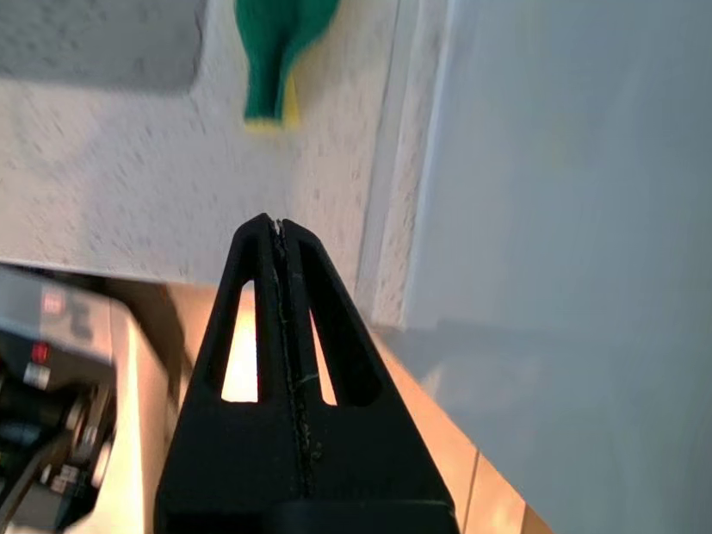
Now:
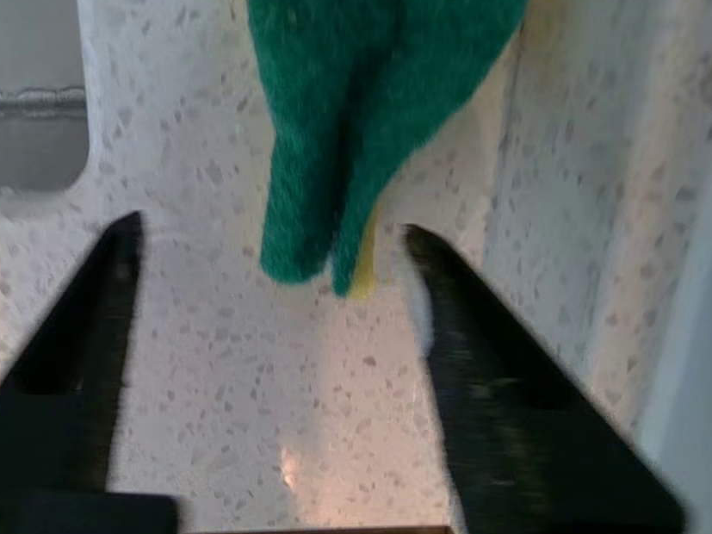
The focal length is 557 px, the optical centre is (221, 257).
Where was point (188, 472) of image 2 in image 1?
[216, 247]
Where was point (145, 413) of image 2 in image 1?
[200, 208]
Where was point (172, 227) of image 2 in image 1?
[229, 111]
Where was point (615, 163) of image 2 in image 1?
[409, 79]
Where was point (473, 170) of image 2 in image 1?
[370, 102]
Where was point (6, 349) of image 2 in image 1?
[140, 162]
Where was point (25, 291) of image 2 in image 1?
[156, 133]
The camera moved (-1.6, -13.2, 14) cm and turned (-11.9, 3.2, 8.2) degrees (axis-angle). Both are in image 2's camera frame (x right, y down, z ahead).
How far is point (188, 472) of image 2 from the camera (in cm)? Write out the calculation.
Same point in image 1: (216, 247)
Lens distortion: small
Without the rotation = (216, 247) rotated by (11.9, -3.2, -8.2) degrees = (174, 132)
Parallax in y = 132 − 472 = -340 px
Pixels from centre = 132 − 257 = -125 px
Depth = (focal length × move down − pixels from centre × move ahead) ÷ parallax = (557 × (-13.2) − (-125) × 14) ÷ (-340) = (-7352.4 − (-1750)) ÷ (-340) = -5602.4 ÷ (-340) = 16.5 cm
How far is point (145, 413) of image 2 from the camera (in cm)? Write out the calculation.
Same point in image 1: (200, 208)
Lens distortion: small
Without the rotation = (200, 208) rotated by (11.9, -3.2, -8.2) degrees = (152, 93)
Parallax in y = 93 − 413 = -320 px
Pixels from centre = 93 − 257 = -164 px
Depth = (focal length × move down − pixels from centre × move ahead) ÷ parallax = (557 × (-13.2) − (-164) × 14) ÷ (-320) = (-7352.4 − (-2296)) ÷ (-320) = -5056.4 ÷ (-320) = 15.8 cm
